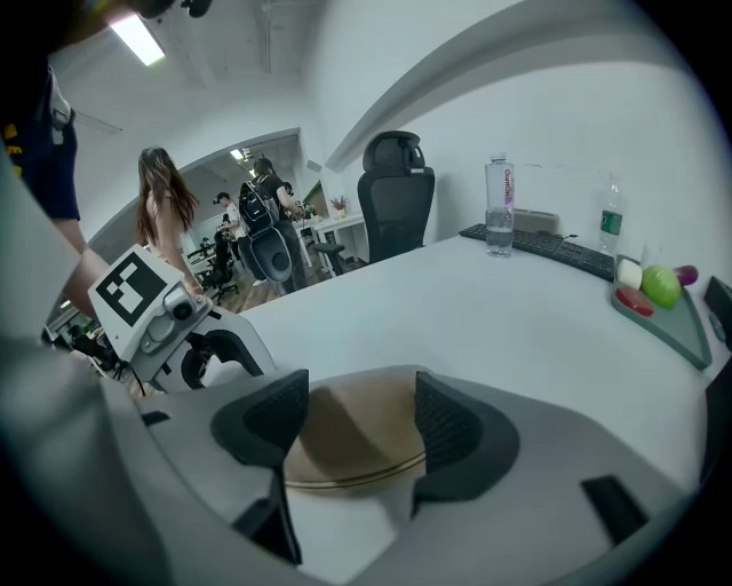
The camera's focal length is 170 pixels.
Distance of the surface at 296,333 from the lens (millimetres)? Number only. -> 264
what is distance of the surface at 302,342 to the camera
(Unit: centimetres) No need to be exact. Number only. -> 24
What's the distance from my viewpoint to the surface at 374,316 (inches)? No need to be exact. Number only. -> 10
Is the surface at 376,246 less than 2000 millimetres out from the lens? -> Yes.
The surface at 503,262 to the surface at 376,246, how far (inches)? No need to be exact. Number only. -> 20
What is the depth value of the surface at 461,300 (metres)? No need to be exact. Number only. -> 0.25
